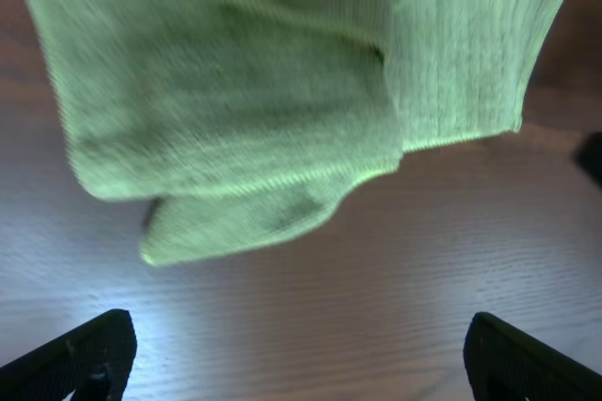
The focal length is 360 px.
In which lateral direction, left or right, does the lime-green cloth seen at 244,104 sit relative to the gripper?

left

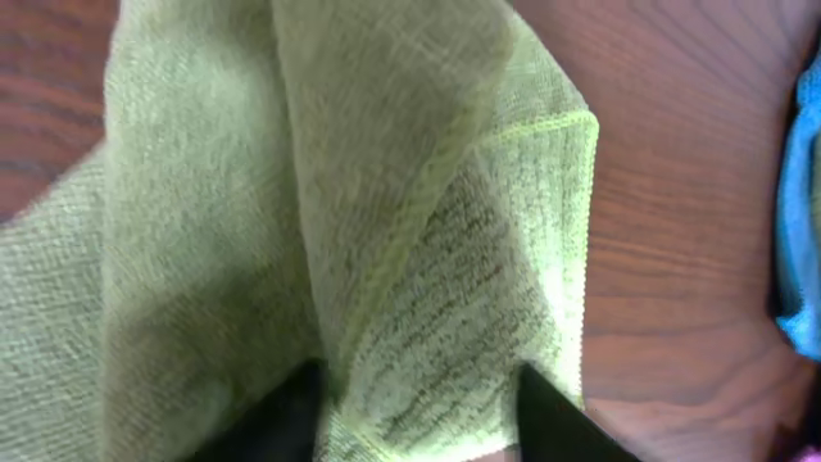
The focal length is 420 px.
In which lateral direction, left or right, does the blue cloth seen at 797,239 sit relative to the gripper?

right

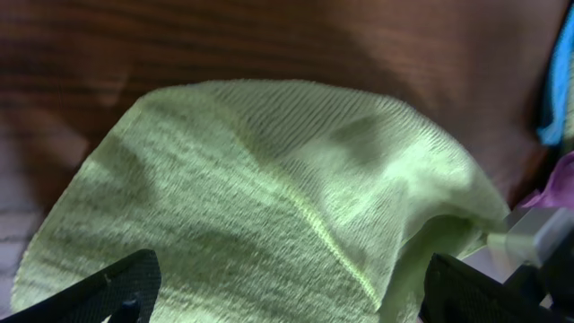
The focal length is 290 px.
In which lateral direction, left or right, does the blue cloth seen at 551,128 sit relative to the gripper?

right

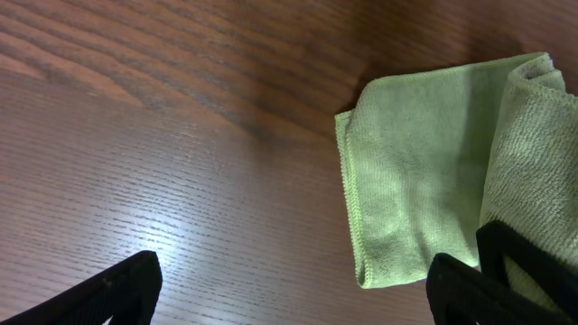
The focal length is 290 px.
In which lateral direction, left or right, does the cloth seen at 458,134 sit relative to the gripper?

right

